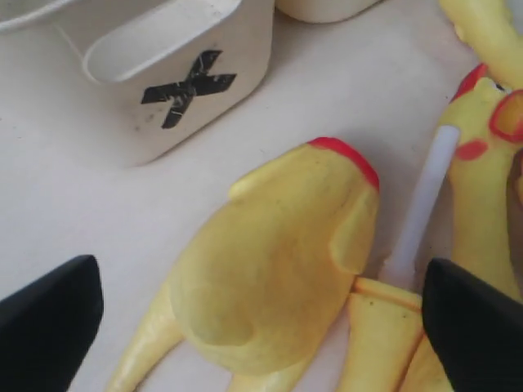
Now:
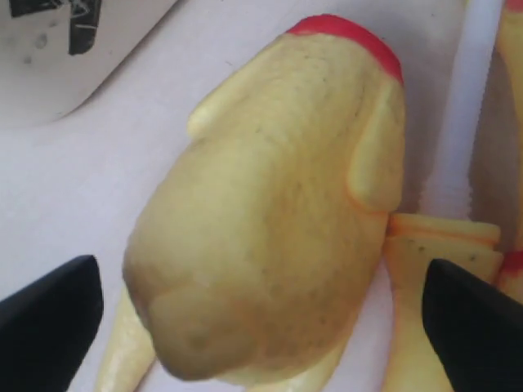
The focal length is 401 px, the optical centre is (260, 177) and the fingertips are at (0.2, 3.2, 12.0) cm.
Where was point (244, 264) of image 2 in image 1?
[253, 280]
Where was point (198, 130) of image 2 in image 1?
[238, 194]
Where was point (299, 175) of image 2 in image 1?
[297, 235]
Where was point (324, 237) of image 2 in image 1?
[306, 278]
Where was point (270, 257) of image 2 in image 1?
[270, 280]
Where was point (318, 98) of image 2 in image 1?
[319, 190]
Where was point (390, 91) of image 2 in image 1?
[368, 195]
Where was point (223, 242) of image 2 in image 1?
[243, 264]
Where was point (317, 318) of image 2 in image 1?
[293, 330]
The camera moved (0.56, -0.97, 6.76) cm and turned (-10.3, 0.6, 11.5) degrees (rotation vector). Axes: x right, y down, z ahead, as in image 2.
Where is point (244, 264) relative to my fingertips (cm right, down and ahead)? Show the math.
Match in image 1: (253, 280)
Lens distortion: small
Corrected for the turn = (253, 280) rotated by (10.3, -0.6, -11.5) degrees = (262, 206)
Disparity in y = 206 - 264 = -58 px
Pixels from centre = 206 - 177 = 29 px
Depth = (focal length × move down - pixels from centre × move ahead) / disparity = (401 × (-0.97) - 29 × 6.76) / (-58) = (-388.97 - 196.04) / (-58) = -585.01 / (-58) = 10.1 cm
Right of the camera = (x - centre x) × depth / focal length = (244 - 260) × 10.1 / 401 = -0.4 cm
Down from the camera = (y - centre y) × depth / focal length = (264 - 177) × 10.1 / 401 = 2.2 cm
Offset = (right, down, depth) - fingertips = (-0.4, 2.2, 10.1) - (0.2, 3.2, 12.0) = (-0.6, -1.0, -1.9) cm
Between the fingers? maybe
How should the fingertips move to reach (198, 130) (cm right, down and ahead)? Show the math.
Match in image 1: (238, 194)
Lens distortion: small
Corrected for the turn = (238, 194) rotated by (10.3, -0.6, -11.5) degrees = (230, 127)
Disparity in x = 230 - 198 = 32 px
Pixels from centre = 230 - 260 = -30 px
Depth = (focal length × move right - pixels from centre × move ahead) / disparity = (401 × 0.56 - (-30) × 6.76) / 32 = (224.56 - (-202.8)) / 32 = 427.36 / 32 = 13.4 cm
Right of the camera = (x - centre x) × depth / focal length = (198 - 260) × 13.4 / 401 = -2.1 cm
Down from the camera = (y - centre y) × depth / focal length = (130 - 177) × 13.4 / 401 = -1.6 cm
Offset = (right, down, depth) - fingertips = (-2.1, -1.6, 13.4) - (0.2, 3.2, 12.0) = (-2.3, -4.8, 1.4) cm
Between the fingers? no
